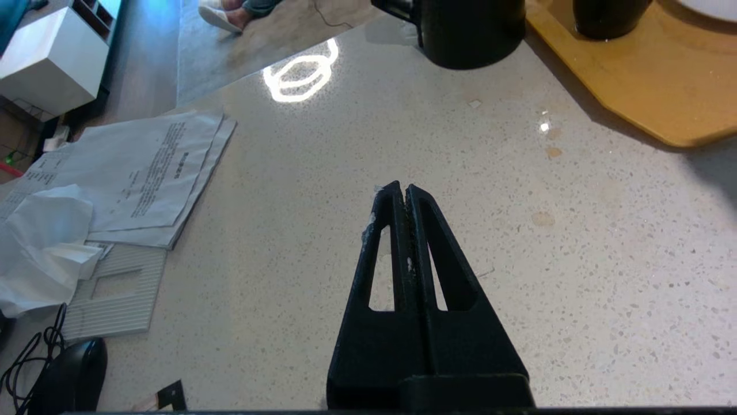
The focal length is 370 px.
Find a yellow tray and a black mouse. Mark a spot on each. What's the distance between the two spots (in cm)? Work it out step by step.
Yellow tray: at (658, 74), depth ≈ 39.7 cm
Black mouse: at (67, 388), depth ≈ 37.9 cm
Gap across the image ≈ 70.0 cm
Depth gap = 39.7 − 37.9 = 1.8 cm
Total distance = √(gap across the image² + depth gap²) = √(70.0² + 1.8²) = 70.0 cm
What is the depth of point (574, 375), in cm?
28.6
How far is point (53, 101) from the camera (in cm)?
231.4
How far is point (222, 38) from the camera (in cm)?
243.8
